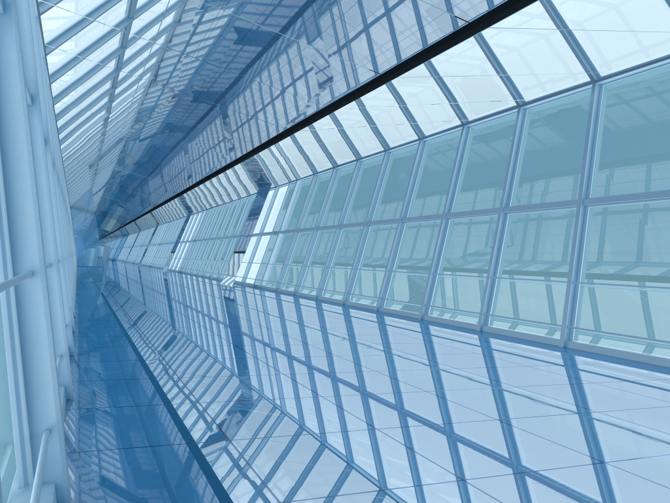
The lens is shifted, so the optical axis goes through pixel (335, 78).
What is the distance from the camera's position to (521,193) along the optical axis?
46.7m

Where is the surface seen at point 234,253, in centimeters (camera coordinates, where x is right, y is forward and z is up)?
(-444, 2450, -774)

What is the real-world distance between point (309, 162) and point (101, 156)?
24.2 feet

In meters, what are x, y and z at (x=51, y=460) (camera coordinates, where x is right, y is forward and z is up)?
(-1.23, 2.41, -1.66)

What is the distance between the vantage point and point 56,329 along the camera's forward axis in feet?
13.8

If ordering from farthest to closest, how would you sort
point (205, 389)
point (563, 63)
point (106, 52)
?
1. point (106, 52)
2. point (563, 63)
3. point (205, 389)

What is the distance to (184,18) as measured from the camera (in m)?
7.46

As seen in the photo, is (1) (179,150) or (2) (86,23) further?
(1) (179,150)

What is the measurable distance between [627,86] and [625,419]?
185ft

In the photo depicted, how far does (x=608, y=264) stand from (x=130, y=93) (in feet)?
159

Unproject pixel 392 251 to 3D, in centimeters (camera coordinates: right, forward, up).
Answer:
(147, 1422, -442)

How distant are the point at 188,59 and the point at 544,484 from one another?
23.8 feet

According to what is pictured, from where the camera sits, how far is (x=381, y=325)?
10.4 meters

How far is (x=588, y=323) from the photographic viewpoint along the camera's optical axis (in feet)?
149

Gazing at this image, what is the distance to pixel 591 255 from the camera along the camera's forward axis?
47.4 m

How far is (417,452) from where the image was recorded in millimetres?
3291

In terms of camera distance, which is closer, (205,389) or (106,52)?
(205,389)

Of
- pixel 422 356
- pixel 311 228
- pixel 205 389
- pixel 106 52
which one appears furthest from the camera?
pixel 311 228

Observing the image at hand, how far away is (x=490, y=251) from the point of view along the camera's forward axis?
1691 inches

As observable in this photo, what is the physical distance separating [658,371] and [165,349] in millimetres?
5886

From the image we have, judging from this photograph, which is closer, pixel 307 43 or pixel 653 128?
pixel 307 43

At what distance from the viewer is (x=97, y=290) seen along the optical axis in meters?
16.4

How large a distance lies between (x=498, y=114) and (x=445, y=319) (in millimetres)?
4557
